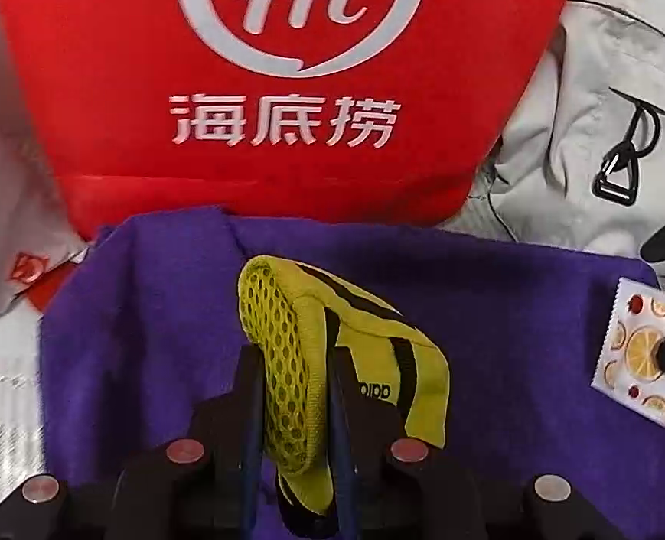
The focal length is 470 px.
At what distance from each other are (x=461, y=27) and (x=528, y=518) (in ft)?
0.545

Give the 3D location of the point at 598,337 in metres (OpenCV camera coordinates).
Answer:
(0.172, 0.045, 0.266)

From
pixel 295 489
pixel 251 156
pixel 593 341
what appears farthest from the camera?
pixel 593 341

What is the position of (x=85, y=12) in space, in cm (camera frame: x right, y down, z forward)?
(-8.4, -8.9, 12.9)

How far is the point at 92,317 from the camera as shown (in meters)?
0.178

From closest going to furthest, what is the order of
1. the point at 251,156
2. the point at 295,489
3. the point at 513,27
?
1. the point at 295,489
2. the point at 513,27
3. the point at 251,156

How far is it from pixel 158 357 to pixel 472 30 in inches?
7.64

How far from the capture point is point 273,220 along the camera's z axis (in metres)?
0.227

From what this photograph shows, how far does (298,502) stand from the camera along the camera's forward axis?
0.112m

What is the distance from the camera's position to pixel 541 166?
0.267 m

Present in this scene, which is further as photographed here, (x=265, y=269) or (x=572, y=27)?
(x=572, y=27)

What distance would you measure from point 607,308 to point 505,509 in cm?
25.2

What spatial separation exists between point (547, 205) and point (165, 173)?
22.2cm

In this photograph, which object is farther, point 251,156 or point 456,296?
point 456,296

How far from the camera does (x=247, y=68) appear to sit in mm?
163

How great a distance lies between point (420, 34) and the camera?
161mm

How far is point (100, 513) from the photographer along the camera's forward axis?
0.216 ft

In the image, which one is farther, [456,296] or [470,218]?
[470,218]

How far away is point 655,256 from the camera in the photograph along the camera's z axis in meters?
0.278

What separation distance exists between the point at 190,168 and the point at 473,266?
6.18 inches

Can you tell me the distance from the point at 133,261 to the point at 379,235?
0.122 metres

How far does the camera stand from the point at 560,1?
0.156 m

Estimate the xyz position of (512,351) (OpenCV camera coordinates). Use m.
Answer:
(0.103, 0.047, 0.252)
